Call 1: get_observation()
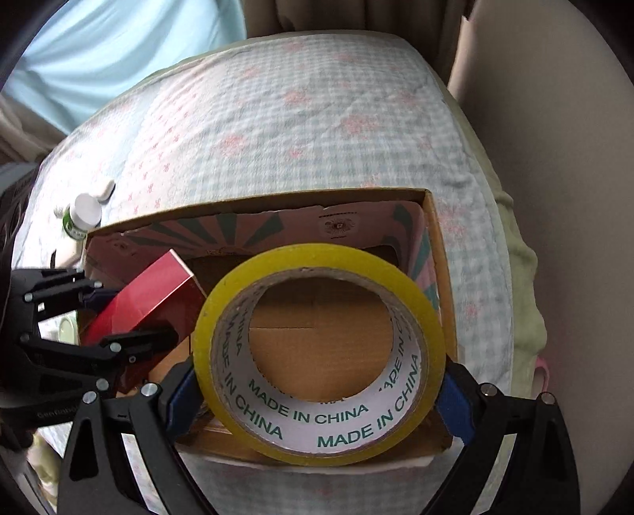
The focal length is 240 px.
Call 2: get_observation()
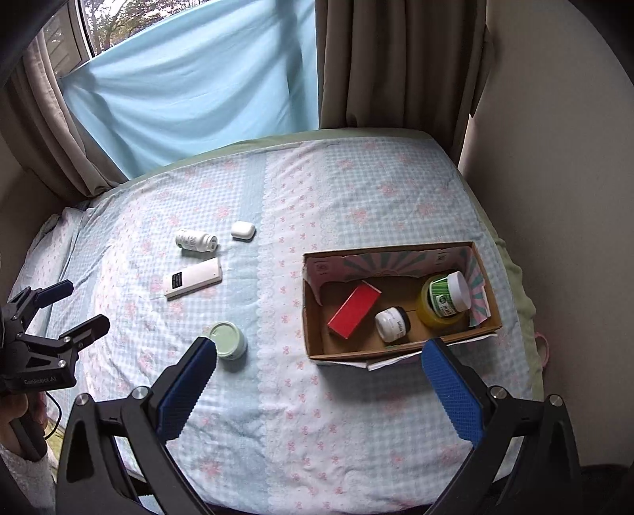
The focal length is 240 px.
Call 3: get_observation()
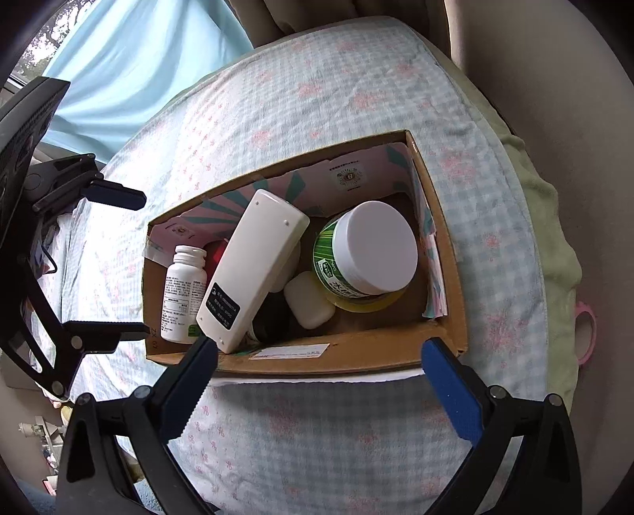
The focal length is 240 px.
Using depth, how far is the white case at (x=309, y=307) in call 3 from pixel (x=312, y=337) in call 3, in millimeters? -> About 30mm apart.
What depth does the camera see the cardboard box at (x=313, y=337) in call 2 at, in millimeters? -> Its depth is about 369mm.
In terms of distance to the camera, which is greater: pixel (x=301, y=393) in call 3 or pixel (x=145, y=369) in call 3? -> It's pixel (x=145, y=369) in call 3.
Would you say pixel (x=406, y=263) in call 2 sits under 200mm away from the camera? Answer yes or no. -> No.
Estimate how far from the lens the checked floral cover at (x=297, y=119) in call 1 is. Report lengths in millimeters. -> 283mm from the camera.
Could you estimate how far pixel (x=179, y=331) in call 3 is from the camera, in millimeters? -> The depth is 221mm.
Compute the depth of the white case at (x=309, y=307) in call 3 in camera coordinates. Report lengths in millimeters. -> It's about 244mm away.
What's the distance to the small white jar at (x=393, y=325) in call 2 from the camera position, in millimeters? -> Estimated at 373mm.
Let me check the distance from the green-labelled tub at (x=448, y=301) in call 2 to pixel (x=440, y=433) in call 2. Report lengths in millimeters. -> 234mm or so.
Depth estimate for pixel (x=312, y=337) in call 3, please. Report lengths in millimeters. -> Roughly 236mm from the viewpoint.
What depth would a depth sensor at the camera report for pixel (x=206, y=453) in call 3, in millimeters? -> It's 268mm away.
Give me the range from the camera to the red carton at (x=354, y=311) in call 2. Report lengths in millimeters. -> It's about 403mm away.
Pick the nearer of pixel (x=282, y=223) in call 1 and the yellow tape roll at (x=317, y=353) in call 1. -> That's pixel (x=282, y=223) in call 1.
